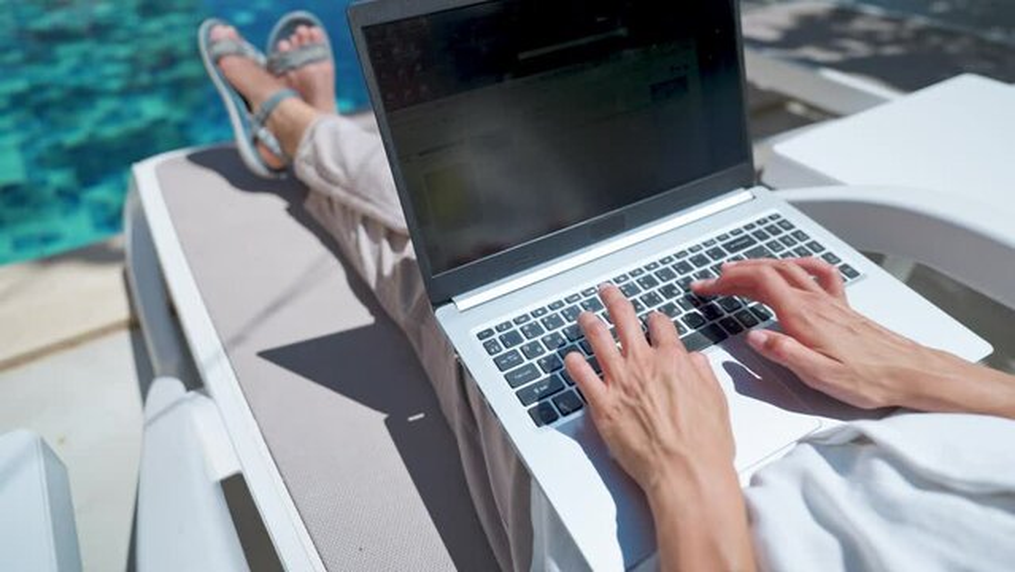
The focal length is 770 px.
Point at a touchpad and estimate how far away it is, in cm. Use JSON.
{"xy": [760, 404], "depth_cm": 56.5}
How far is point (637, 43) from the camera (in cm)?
65.1
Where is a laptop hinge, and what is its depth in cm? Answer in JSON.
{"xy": [598, 250], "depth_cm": 67.9}
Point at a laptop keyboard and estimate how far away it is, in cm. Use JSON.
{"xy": [645, 291], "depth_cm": 64.3}
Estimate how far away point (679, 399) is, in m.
0.525
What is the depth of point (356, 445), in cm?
70.4
